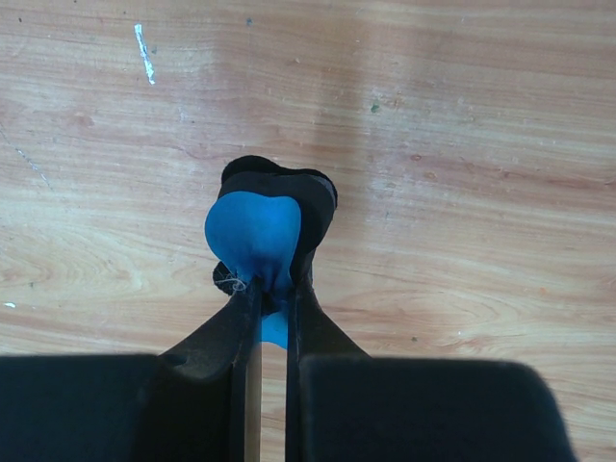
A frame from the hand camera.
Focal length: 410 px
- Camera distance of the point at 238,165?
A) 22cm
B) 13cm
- B) 13cm
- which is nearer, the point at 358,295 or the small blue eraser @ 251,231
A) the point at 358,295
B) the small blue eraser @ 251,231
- B) the small blue eraser @ 251,231
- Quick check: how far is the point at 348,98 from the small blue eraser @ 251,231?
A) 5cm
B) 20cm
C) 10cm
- C) 10cm
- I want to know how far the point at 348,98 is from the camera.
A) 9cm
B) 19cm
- B) 19cm
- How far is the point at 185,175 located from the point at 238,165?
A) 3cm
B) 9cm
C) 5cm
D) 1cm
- B) 9cm
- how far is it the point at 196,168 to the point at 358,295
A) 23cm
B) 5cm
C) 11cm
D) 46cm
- C) 11cm
